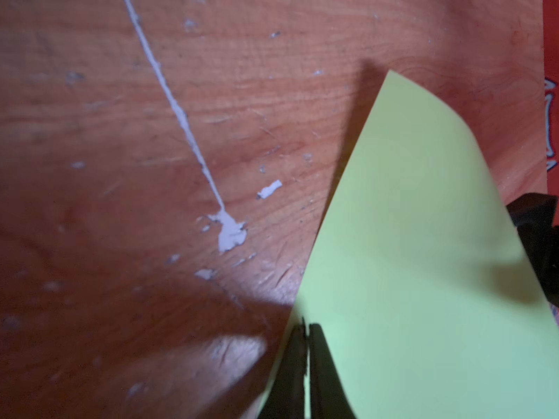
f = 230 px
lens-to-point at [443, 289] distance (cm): 12
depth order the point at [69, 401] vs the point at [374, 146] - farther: point at [374, 146]
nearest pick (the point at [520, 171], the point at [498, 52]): point at [498, 52]
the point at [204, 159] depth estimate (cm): 8
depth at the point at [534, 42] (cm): 30
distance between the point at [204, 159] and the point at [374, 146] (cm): 8
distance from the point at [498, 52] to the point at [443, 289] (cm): 26
